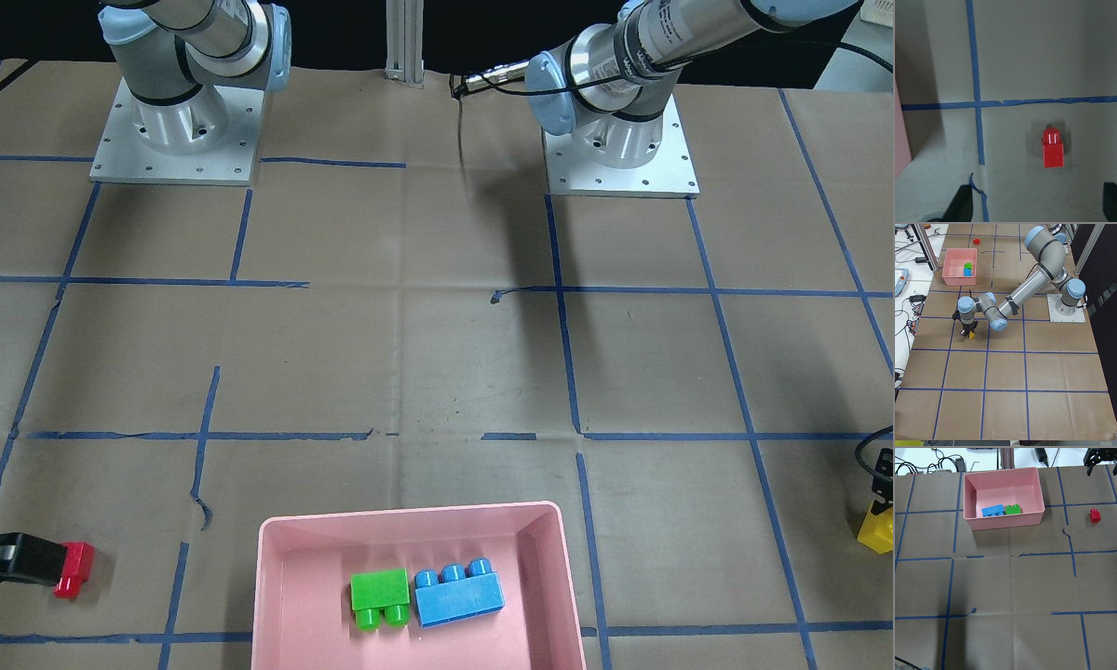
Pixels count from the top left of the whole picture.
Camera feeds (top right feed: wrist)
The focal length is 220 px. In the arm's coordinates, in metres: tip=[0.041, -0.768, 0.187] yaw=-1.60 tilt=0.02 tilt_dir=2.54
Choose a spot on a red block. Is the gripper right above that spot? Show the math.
Red block: at (1052, 149)
Spot straight below the gripper: (1029, 131)
Gap right in the image ≈ 0.033 m
Gap up in the image ≈ -0.023 m
Image right, in the arm's axes = (cos(yaw), sin(yaw)) = (cos(-1.60), sin(-1.60)) = (-0.029, -1.000)
Image up, in the arm's axes = (-sin(yaw), cos(yaw)) = (1.000, -0.029)
Move = gap right × image right + gap up × image up = 0.033 × (-0.029, -1.000) + (-0.023) × (1.000, -0.029) = (-0.024, -0.032) m
Goal = tip + move = (0.041, -0.768) + (-0.024, -0.032) = (0.017, -0.800) m
Length of the move = √((-0.024)² + (-0.032)²) = 0.040 m
Lined up (within 0.02 m)? 0.040 ≥ 0.02, so no
